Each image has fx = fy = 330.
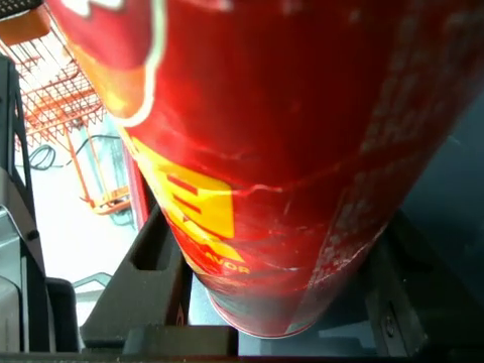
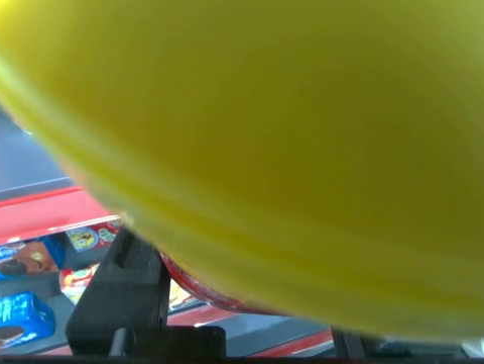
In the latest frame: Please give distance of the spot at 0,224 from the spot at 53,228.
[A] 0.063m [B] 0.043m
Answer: [B] 0.043m
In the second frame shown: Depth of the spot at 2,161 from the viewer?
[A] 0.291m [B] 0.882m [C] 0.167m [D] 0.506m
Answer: [A] 0.291m
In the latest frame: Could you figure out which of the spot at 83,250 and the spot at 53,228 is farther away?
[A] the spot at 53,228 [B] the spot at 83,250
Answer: [B] the spot at 83,250
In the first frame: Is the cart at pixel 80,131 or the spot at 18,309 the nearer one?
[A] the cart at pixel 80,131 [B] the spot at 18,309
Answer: [B] the spot at 18,309
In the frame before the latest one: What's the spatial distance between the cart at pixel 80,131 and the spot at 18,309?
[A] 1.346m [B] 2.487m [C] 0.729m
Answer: [A] 1.346m
